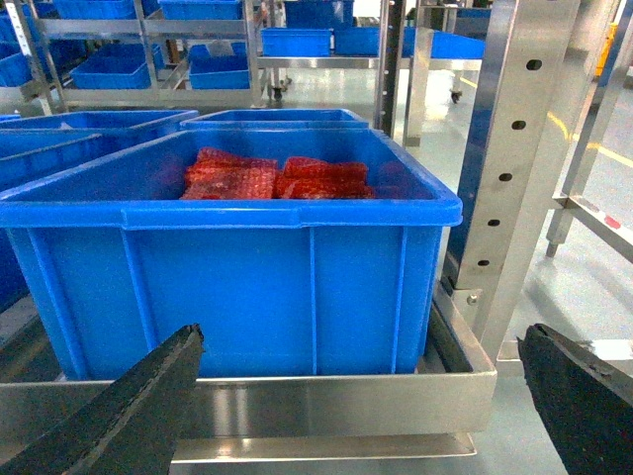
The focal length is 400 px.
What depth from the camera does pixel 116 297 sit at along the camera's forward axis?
0.31 metres

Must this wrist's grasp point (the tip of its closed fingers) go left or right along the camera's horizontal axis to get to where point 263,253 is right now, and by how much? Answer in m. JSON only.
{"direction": "left", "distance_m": 0.053}

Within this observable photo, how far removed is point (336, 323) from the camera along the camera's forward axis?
1.067 feet

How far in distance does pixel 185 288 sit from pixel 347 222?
137 mm

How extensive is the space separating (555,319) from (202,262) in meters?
1.02

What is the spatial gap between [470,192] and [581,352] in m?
0.34

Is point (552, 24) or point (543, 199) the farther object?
point (543, 199)

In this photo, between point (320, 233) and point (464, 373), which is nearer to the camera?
point (320, 233)

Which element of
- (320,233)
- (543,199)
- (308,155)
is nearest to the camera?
(320,233)

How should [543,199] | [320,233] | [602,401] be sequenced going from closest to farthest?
1. [602,401]
2. [320,233]
3. [543,199]

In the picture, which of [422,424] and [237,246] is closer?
[237,246]

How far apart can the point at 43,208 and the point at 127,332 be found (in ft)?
0.38

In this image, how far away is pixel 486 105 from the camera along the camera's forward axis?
0.36m

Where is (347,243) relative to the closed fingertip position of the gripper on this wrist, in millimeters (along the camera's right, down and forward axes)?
(9, -24, 192)

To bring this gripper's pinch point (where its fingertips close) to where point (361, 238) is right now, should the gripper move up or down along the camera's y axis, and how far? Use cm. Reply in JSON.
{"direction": "up", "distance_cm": 2.7}

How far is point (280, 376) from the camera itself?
34.7 cm

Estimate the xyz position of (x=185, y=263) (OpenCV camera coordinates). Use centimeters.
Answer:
(-10.3, 1.4, 29.7)

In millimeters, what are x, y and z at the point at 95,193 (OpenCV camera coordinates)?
(-235, -54, 407)

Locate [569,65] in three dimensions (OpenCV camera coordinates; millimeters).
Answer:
(213, -155, 338)

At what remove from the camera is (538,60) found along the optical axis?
32.8cm

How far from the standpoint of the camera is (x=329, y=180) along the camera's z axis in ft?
2.11

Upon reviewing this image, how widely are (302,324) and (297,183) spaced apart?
32.8 cm

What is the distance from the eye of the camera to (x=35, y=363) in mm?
405

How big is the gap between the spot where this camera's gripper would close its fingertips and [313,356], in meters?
0.24

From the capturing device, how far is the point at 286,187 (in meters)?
0.62

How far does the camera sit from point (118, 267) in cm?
29.8

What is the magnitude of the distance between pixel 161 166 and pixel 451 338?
1.500ft
